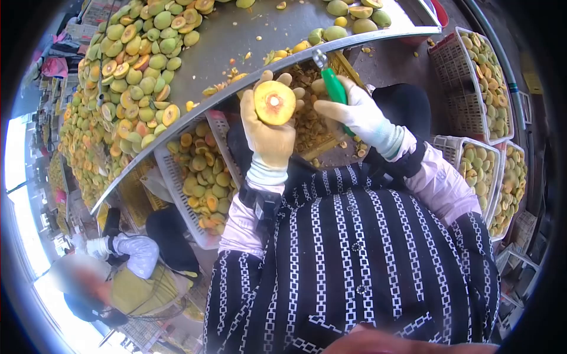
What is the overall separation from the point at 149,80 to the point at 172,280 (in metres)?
0.83

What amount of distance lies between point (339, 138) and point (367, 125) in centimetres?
5.6

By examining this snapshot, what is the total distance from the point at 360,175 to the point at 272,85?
259mm

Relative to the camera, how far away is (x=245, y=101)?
0.794ft

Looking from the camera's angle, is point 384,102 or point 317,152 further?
point 317,152

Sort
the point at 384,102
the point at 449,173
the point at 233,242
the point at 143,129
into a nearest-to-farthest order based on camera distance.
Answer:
the point at 449,173 → the point at 233,242 → the point at 384,102 → the point at 143,129

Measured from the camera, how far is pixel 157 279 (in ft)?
1.66

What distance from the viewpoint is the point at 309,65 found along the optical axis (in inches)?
27.10

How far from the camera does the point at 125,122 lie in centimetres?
41.0

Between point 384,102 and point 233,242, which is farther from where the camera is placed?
point 384,102

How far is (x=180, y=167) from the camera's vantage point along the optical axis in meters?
0.79

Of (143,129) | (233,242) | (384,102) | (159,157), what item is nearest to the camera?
(233,242)

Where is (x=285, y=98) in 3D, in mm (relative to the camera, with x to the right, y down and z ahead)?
(7, -118, 254)

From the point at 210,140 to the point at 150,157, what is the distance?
0.55 meters

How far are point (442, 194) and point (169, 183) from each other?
2.909 ft

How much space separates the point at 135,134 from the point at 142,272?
1.595ft

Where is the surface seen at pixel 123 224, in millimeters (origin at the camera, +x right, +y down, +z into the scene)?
(-1381, 409, 1094)

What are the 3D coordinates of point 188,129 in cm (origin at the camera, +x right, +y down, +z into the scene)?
(-38.1, -19.9, 65.3)

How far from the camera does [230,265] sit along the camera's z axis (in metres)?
0.25

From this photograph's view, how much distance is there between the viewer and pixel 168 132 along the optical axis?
1.410ft

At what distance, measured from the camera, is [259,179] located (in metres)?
0.28

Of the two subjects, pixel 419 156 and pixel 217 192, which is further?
pixel 217 192

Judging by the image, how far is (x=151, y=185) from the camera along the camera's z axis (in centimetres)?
77.3
